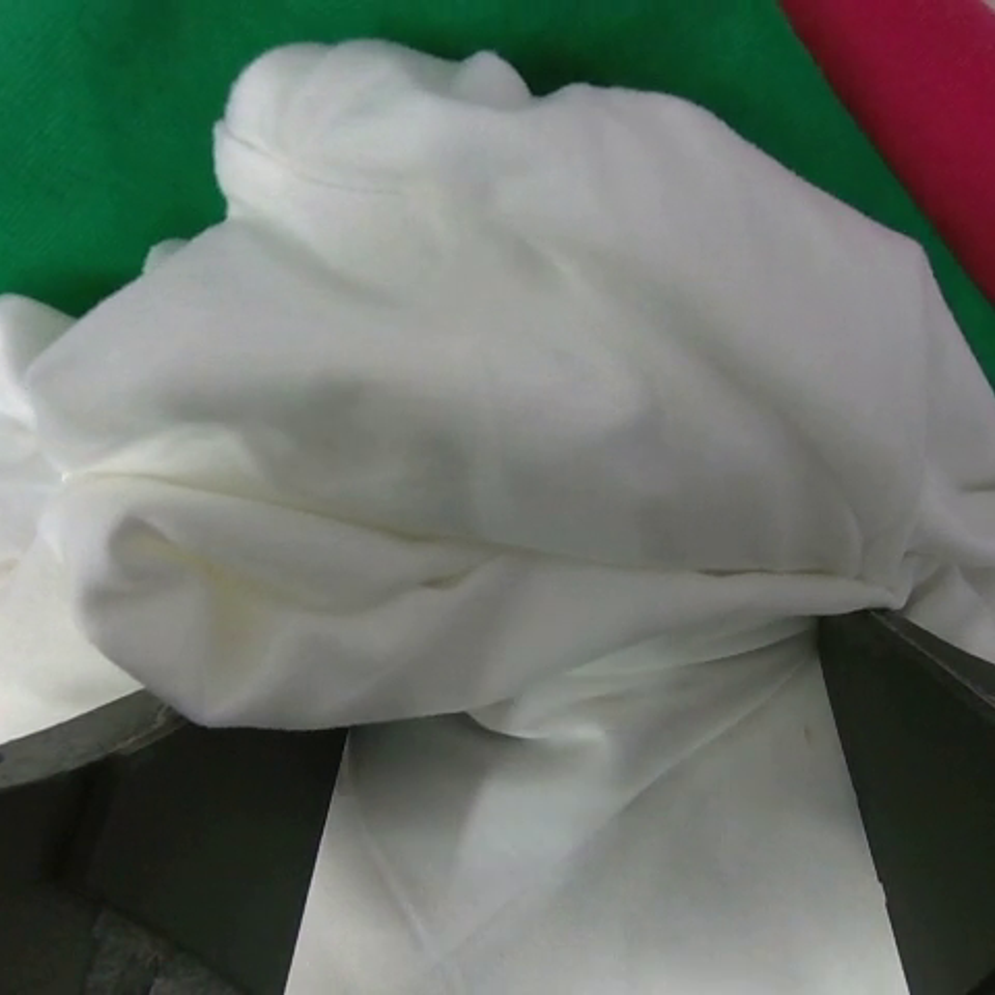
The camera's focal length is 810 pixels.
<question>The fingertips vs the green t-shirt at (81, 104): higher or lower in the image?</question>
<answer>lower</answer>
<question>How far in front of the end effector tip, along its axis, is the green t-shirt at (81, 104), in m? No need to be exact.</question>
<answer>~0.03 m</answer>
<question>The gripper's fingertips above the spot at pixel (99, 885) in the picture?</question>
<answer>yes</answer>
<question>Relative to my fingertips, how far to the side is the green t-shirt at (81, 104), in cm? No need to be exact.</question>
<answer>7 cm to the left</answer>
